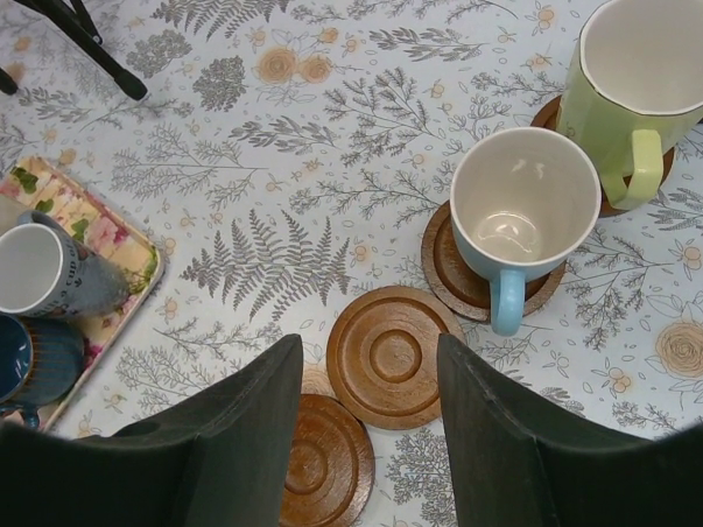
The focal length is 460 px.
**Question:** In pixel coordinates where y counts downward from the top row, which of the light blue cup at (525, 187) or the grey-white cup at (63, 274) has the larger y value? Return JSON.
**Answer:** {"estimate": "the grey-white cup"}

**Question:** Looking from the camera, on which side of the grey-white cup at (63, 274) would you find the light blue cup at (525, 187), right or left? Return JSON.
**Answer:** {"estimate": "right"}

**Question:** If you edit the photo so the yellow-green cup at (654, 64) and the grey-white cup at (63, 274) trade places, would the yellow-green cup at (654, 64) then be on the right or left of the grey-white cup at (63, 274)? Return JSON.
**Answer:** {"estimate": "left"}

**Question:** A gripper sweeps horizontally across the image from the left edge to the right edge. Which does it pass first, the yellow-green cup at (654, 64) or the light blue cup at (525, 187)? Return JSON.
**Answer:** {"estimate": "the light blue cup"}

